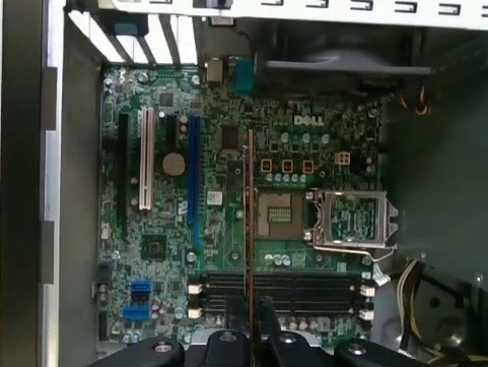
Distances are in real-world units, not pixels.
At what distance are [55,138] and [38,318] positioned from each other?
90mm

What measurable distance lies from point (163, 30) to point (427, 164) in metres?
0.211

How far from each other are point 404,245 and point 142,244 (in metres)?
0.220

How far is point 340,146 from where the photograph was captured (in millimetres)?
363

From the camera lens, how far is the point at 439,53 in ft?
0.892

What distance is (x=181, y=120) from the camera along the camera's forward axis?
34.0 cm

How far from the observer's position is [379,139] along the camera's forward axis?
0.371 metres

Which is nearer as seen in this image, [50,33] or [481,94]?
[50,33]

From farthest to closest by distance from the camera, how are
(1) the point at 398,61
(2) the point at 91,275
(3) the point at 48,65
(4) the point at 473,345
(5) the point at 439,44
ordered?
1. (4) the point at 473,345
2. (2) the point at 91,275
3. (5) the point at 439,44
4. (1) the point at 398,61
5. (3) the point at 48,65

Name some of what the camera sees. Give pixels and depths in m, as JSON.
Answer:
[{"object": "motherboard", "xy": [200, 199], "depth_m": 0.354}]

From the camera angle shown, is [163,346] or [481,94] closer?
[163,346]

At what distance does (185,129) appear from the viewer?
342 millimetres

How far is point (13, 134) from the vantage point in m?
0.189

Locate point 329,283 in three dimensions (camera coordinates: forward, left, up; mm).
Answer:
(360, -75, -88)

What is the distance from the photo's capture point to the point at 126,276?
35.0 centimetres

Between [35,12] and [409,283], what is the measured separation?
35.5 centimetres

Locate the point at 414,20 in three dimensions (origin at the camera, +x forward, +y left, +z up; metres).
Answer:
(0.201, -0.084, 0.080)

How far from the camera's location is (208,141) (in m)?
0.353
